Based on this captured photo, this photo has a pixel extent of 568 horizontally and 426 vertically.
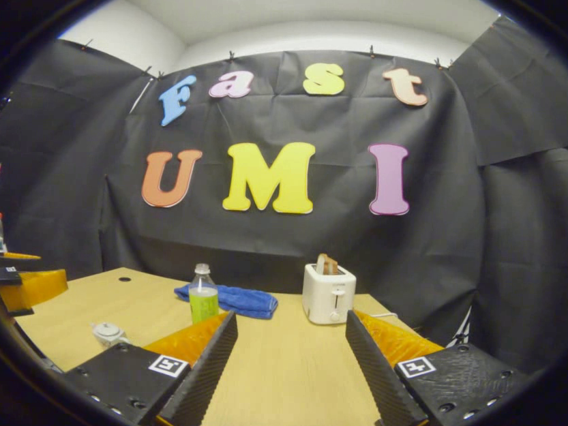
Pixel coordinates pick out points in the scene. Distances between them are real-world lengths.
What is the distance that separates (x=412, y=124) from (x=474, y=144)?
325 millimetres

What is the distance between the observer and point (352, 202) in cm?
75.0

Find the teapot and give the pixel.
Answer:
(108, 332)

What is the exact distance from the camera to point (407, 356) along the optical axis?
7.1 centimetres

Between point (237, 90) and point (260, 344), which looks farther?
point (237, 90)

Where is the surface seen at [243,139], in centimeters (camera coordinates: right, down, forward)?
(-17.9, -36.6, 90.2)

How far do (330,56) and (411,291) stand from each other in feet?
4.480

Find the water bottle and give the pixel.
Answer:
[203,296]

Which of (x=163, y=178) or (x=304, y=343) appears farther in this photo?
(x=163, y=178)

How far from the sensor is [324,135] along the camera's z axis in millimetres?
828

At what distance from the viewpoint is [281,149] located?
855mm

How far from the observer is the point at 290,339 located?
45.1 cm

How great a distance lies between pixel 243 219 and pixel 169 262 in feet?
1.459

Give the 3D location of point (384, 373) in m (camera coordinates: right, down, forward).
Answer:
(0.042, 0.078, 0.061)

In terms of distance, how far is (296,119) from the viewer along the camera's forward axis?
0.871 metres

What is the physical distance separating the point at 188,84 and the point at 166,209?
919 millimetres

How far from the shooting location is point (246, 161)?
0.877 m

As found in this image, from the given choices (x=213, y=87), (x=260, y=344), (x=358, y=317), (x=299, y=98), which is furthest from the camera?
(x=213, y=87)

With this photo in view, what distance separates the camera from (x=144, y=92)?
3.878ft
